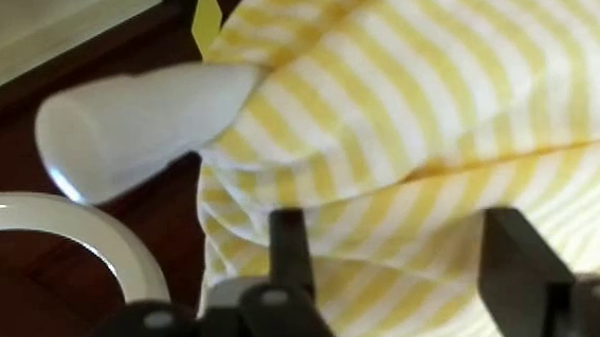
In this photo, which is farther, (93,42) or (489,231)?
(93,42)

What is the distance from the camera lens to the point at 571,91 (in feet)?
0.52

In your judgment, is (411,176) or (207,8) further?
(207,8)

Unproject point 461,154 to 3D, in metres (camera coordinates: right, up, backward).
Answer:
(0.033, 0.003, -0.163)

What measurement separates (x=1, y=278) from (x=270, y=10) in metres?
1.12

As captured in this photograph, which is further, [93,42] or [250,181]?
[93,42]

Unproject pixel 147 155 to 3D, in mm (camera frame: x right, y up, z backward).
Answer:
(-25, 2, -125)

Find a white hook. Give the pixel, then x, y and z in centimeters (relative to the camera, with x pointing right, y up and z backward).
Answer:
(135, 127), at (-2.7, 0.7, -12.4)

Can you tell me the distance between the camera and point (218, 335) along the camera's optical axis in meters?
0.12

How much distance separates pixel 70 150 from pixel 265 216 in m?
0.05

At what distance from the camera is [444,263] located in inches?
6.75

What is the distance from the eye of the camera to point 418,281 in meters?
0.18

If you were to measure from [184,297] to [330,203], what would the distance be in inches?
40.54

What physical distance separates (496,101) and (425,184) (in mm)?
23

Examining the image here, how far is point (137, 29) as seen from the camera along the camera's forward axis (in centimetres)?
178.9

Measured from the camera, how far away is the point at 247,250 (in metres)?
0.19

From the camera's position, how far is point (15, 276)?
1.18m

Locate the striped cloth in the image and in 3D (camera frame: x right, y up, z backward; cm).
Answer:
(506,21), at (4.0, 2.9, -15.3)

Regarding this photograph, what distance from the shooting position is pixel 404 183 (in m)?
0.16
